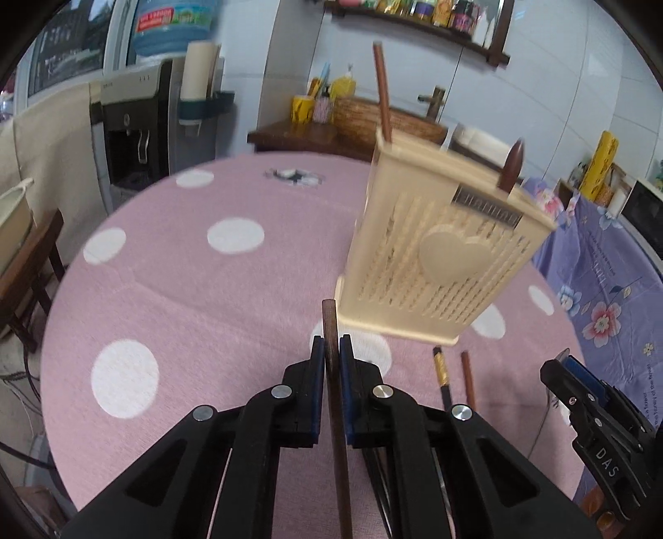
1. From the camera's point of view, is the spot at (328, 220) or the spot at (209, 253) farther away? Reply in plain English.
Between the spot at (209, 253) and the spot at (328, 220), the more distant from the lens is the spot at (328, 220).
2. Which one's further back, the spot at (442, 255) or the spot at (409, 319)? Reply in plain English.
Seen from the camera, of the spot at (442, 255) and the spot at (409, 319) the further one is the spot at (409, 319).
3. Which would the camera see as farther away: the spot at (156, 302) or the spot at (310, 232)? Reply in plain English.
Of the spot at (156, 302) and the spot at (310, 232), the more distant from the viewpoint is the spot at (310, 232).
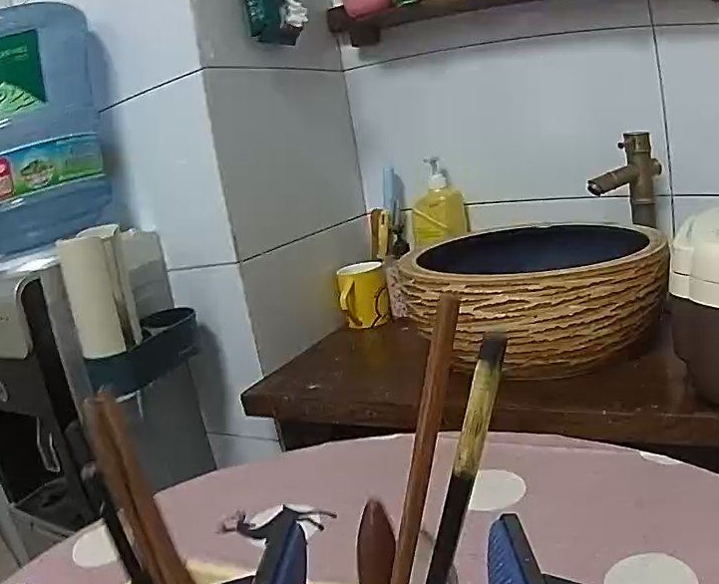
4. From the camera's point of view, is the spot at (580, 566) or the spot at (147, 327) farther away? Reply in plain English.
Between the spot at (147, 327) and the spot at (580, 566), the more distant from the lens is the spot at (147, 327).
5. Which one's further back, the spot at (246, 281) or the spot at (481, 120)? Reply in plain English.
Seen from the camera, of the spot at (246, 281) and the spot at (481, 120) the further one is the spot at (481, 120).
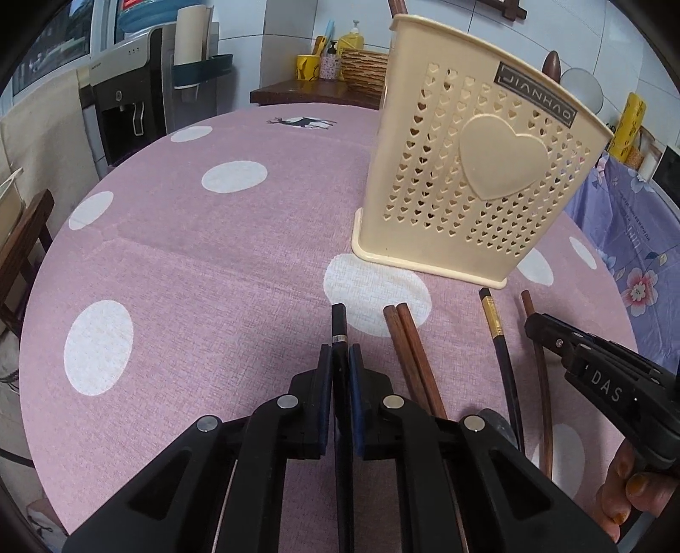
6. From the camera's point of view, is the spot at (328, 174) or the spot at (168, 364) farther away? Reply in plain English.
Between the spot at (168, 364) and the spot at (328, 174), the more distant from the lens is the spot at (328, 174).
7. Which one's further back, the spot at (360, 95) or the spot at (181, 201)? Reply in plain English.
Seen from the camera, of the spot at (360, 95) and the spot at (181, 201) the further one is the spot at (360, 95).
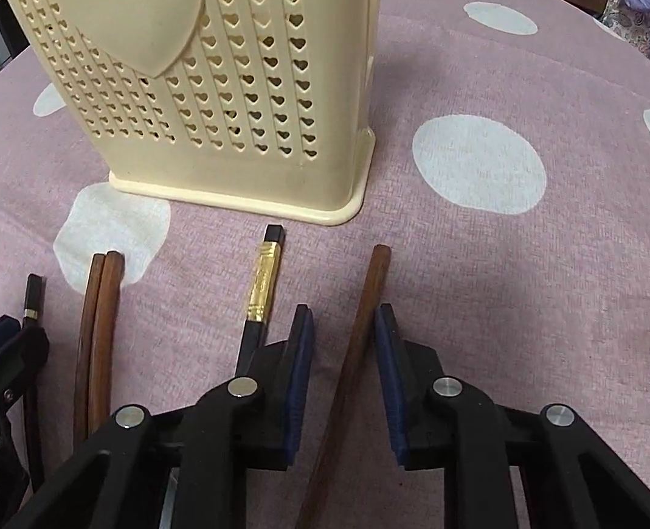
8. From the camera's point of view, is the spot at (354, 304) or the spot at (454, 424) farther away? Reply in plain English.
Between the spot at (454, 424) and the spot at (354, 304), the more distant from the lens is the spot at (354, 304).
9. Which one's further back, the spot at (508, 129) or the spot at (626, 46)? Reply in plain English.
Seen from the camera, of the spot at (508, 129) and the spot at (626, 46) the further one is the spot at (626, 46).
